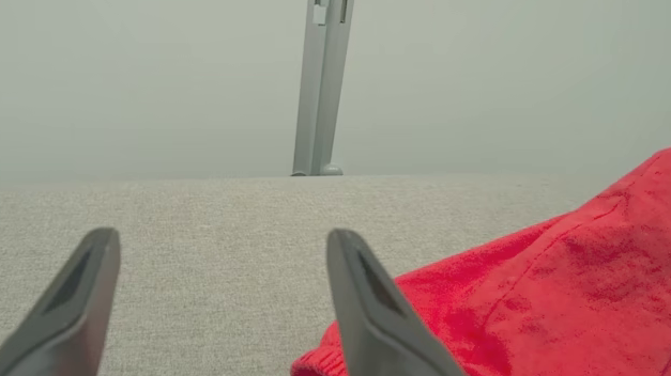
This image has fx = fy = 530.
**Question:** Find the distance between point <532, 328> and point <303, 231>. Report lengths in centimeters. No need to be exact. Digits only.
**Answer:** 19

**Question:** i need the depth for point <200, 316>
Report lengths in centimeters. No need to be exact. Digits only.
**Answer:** 30

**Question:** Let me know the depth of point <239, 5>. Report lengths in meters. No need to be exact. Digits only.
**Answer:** 0.73

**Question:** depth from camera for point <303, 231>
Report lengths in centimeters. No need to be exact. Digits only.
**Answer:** 41

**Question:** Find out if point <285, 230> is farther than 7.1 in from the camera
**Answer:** yes

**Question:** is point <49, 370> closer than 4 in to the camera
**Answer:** yes

